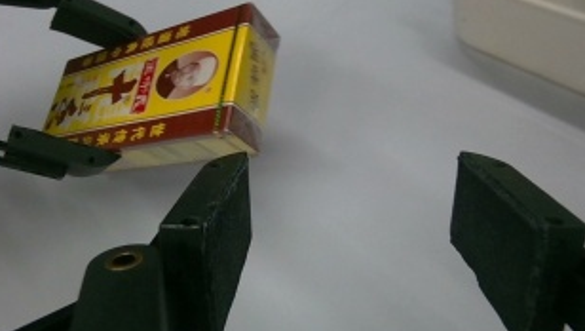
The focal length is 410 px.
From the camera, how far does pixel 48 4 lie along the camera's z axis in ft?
0.61

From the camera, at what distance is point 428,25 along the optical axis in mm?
246

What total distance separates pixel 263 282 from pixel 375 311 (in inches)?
1.99

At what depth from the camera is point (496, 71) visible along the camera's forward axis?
0.22 meters

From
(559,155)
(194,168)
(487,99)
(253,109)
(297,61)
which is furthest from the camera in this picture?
(297,61)

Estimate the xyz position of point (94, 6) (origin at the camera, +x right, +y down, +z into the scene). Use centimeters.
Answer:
(-9.0, -7.2, 19.0)

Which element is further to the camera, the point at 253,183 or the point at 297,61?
the point at 297,61

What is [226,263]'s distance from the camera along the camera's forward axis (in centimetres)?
7.8

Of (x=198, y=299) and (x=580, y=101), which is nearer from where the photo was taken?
(x=198, y=299)

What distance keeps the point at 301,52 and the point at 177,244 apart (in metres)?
0.21

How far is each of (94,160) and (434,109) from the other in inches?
6.41

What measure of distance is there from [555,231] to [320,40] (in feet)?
0.72

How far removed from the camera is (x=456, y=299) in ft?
0.53

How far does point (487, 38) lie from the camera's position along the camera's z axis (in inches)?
8.08

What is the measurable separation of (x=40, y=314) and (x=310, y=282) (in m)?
0.13

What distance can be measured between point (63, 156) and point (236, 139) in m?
0.07

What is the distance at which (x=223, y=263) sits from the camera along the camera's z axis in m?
0.08

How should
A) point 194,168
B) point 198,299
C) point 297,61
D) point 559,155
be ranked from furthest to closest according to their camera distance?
point 297,61 → point 194,168 → point 559,155 → point 198,299

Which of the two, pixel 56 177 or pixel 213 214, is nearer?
pixel 213 214

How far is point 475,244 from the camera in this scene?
0.285 feet

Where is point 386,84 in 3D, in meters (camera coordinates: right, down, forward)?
(0.053, -0.046, 0.229)

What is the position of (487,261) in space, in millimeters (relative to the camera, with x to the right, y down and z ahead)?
(40, 20, 83)

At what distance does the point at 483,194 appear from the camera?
8.3 centimetres
